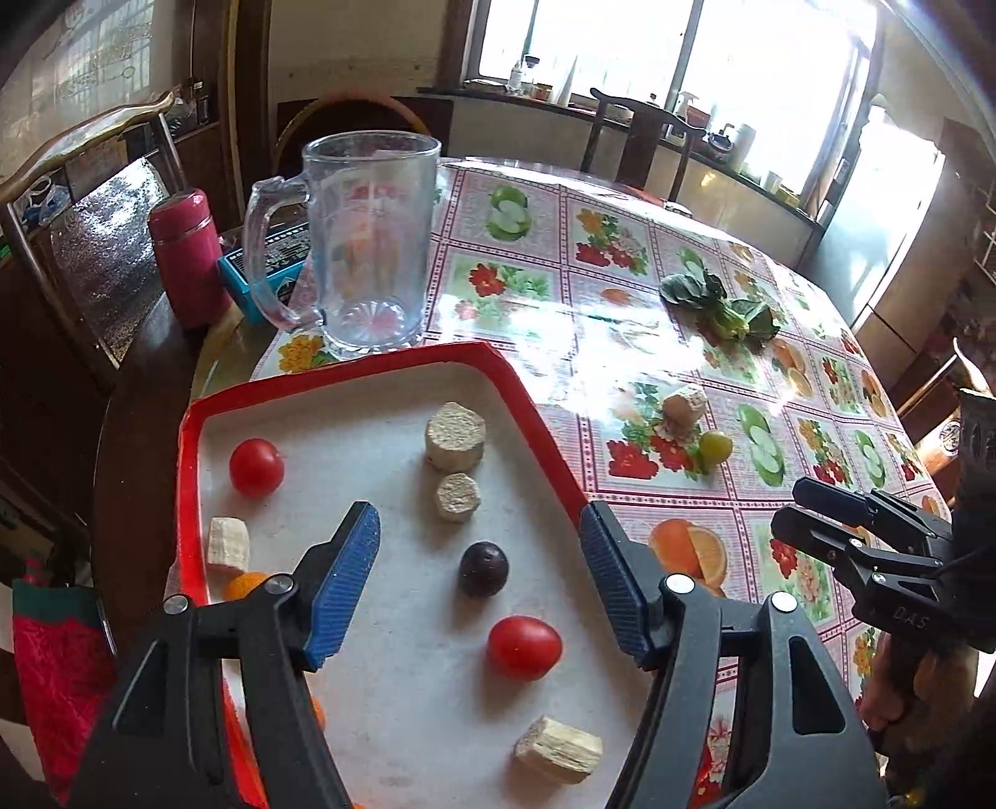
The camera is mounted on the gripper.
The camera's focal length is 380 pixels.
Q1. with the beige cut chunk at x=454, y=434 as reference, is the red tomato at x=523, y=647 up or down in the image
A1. down

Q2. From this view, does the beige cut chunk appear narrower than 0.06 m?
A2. Yes.

